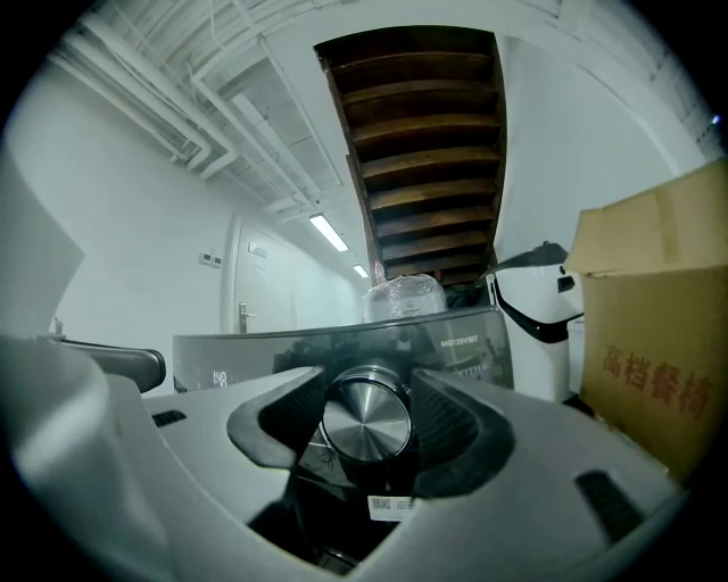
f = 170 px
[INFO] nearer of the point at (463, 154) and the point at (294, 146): the point at (463, 154)
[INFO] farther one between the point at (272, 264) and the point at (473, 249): the point at (272, 264)
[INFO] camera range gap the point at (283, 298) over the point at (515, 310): 1.40 m
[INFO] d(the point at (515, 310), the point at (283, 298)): 2.36 m
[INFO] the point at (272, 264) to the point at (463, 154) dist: 2.31 m
